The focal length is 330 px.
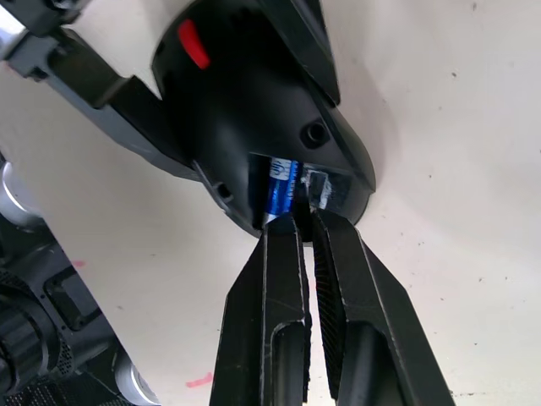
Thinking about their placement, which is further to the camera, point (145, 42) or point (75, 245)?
point (75, 245)

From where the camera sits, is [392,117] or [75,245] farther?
[75,245]

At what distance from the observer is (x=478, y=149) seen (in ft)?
0.38

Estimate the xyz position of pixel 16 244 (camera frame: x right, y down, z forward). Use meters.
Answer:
(-0.246, 0.043, 0.322)

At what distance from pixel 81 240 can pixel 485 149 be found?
19.5 cm

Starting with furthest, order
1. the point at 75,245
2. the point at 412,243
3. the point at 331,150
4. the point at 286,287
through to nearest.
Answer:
the point at 75,245, the point at 412,243, the point at 331,150, the point at 286,287

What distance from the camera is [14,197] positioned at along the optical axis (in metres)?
0.31

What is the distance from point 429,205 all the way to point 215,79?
92 mm

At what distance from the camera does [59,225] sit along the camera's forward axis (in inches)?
7.18

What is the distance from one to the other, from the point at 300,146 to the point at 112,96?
65 millimetres

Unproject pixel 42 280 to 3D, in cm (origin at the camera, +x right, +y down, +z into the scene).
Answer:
(-20.7, 7.3, 30.2)

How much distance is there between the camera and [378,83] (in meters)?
0.12

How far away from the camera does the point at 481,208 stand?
0.12m

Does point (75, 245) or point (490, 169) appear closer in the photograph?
point (490, 169)

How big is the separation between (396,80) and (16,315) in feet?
1.10

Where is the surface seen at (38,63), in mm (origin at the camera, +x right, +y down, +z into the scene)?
(-70, -41, 100)

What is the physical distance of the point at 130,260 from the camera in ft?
0.57

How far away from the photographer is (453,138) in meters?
0.12

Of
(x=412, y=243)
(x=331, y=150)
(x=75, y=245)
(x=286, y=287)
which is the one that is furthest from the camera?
(x=75, y=245)

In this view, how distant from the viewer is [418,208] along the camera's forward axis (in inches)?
5.04

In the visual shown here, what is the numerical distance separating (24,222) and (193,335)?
254 mm

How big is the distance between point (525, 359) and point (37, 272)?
0.36 meters

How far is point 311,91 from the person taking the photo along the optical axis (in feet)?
0.35
